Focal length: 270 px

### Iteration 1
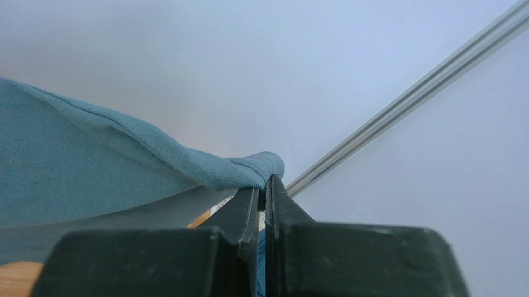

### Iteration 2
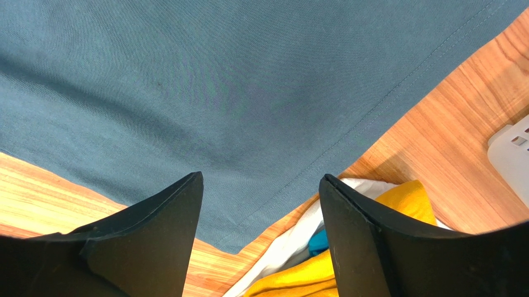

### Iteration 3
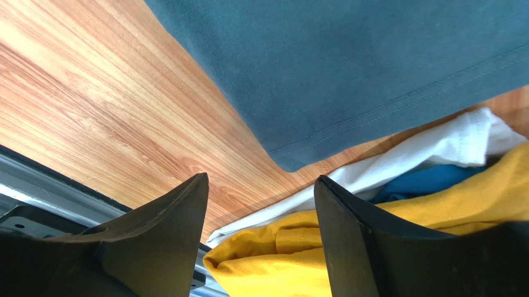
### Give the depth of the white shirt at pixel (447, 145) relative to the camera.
Approximately 14.4 cm.

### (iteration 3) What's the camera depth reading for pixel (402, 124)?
Pixel (402, 124) sits about 15.6 cm away.

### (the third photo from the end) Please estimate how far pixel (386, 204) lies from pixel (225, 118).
Straight line: 39.8 cm.

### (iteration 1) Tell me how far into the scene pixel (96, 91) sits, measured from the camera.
I'd estimate 53.6 cm.

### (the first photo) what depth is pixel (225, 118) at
The camera is 60.0 cm from pixel (225, 118).

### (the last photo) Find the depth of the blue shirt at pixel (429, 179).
It's about 15.4 cm away.

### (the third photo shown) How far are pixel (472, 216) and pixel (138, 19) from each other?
They're about 19.2 cm apart.

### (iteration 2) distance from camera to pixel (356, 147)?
Close to 19.9 cm.

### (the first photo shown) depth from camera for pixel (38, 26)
Roughly 43.1 cm from the viewpoint.

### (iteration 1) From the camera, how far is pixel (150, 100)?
Somewhere near 55.6 cm.

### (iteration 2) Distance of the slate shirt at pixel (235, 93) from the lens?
Estimated at 16.3 cm.

